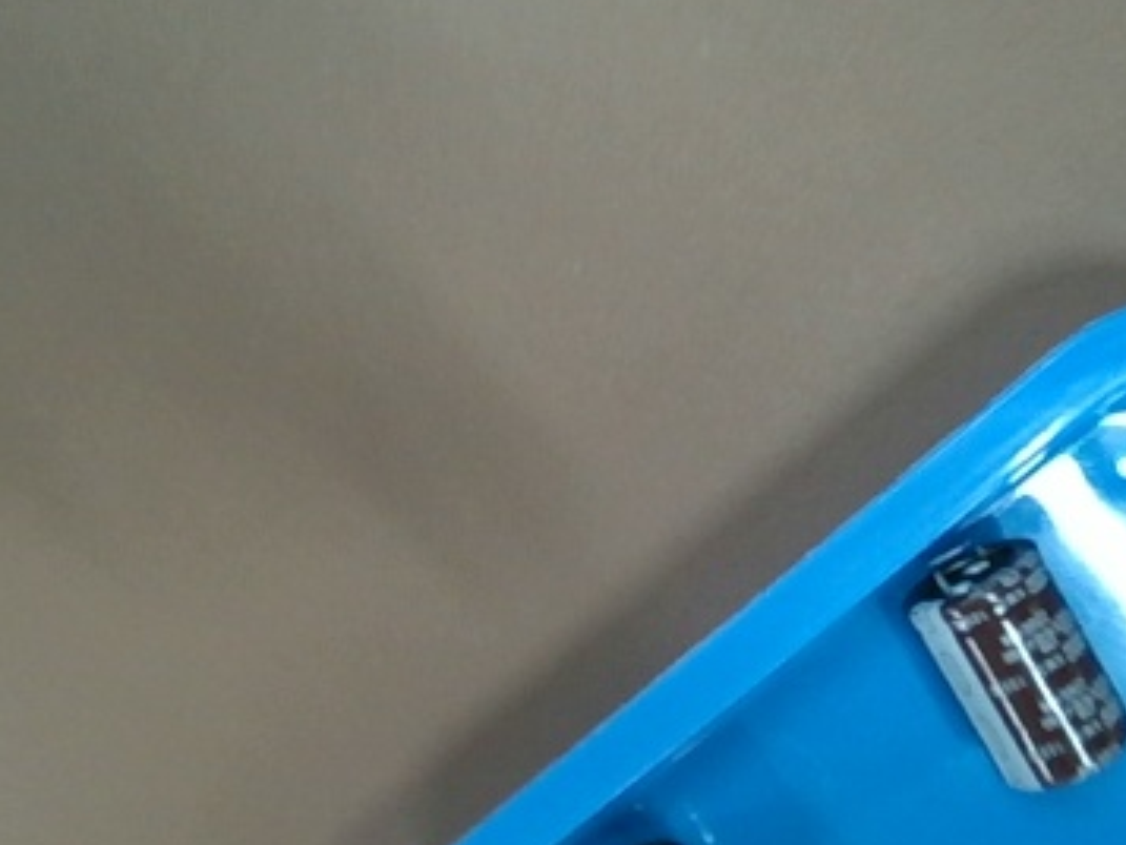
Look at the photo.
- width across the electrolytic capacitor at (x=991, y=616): 28 mm
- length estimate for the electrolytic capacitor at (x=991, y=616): 52 mm
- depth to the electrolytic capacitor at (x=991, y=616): 246 mm
